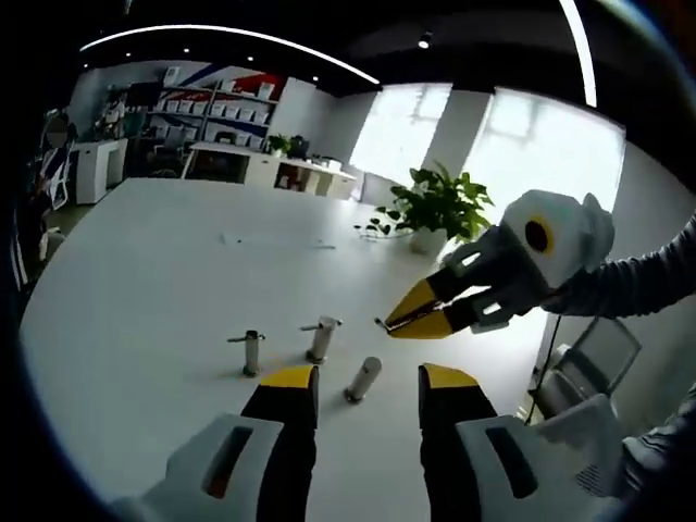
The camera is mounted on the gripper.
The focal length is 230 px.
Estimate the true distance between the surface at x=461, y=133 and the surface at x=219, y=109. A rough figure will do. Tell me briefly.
About 4.5 m apart.
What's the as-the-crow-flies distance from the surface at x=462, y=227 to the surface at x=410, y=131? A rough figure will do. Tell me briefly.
3.1 m
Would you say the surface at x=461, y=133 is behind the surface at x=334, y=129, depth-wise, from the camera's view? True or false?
false
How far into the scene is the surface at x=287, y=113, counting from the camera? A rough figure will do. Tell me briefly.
Roughly 4.2 m from the viewpoint.
